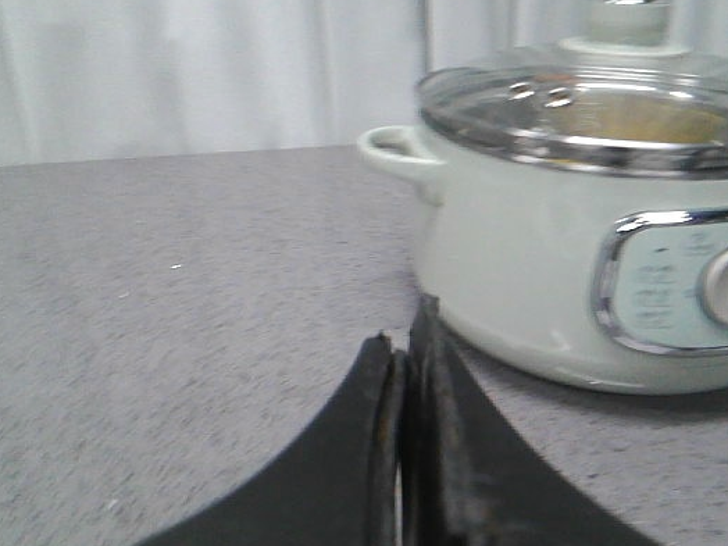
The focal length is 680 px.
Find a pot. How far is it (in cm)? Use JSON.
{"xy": [628, 192], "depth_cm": 29.9}
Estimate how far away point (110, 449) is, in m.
0.334
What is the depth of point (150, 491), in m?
0.308
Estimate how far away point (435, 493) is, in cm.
8.3
